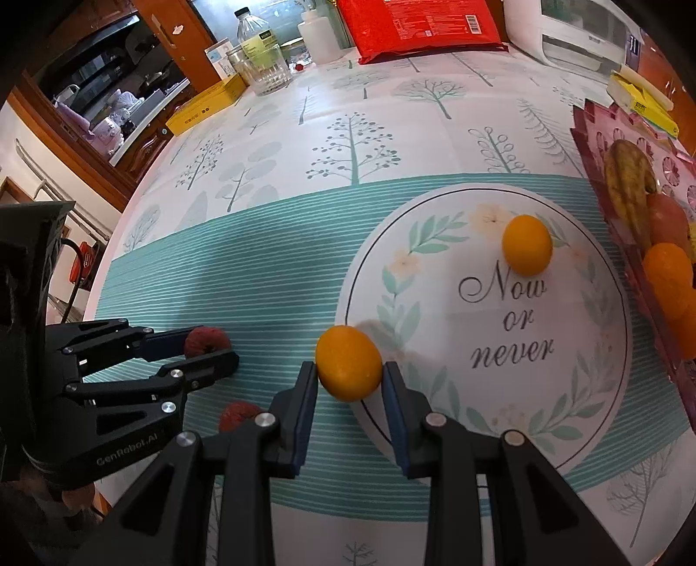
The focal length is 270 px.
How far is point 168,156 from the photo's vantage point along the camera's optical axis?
1.263 ft

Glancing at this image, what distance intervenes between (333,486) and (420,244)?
0.155 m

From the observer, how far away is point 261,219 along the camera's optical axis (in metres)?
0.211

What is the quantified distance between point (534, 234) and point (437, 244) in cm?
6.2

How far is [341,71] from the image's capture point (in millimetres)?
319

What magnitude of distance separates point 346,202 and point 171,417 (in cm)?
17.8

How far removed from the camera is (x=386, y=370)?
0.364 feet

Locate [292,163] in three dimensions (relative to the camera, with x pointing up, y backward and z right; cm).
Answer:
(13.3, -23.2, -5.5)

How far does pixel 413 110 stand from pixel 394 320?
22.8 centimetres

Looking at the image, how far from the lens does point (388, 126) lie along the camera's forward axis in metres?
0.220

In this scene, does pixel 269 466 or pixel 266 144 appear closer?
pixel 269 466

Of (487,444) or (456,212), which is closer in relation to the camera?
(487,444)

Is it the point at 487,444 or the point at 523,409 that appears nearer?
the point at 487,444

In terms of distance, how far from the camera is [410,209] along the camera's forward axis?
0.573 feet

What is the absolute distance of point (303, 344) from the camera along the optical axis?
158mm

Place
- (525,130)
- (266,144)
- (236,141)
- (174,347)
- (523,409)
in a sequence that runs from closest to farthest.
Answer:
(523,409) < (174,347) < (525,130) < (266,144) < (236,141)

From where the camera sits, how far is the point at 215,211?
239 mm

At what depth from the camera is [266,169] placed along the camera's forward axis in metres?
0.241

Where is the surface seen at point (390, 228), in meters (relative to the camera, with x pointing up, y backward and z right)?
(0.048, -0.173, 0.028)

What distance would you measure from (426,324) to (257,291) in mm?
118

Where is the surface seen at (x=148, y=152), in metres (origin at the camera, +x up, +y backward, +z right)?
(0.781, -0.945, -1.066)

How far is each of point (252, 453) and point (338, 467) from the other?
3.31 inches

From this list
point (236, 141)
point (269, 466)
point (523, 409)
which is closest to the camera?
point (269, 466)
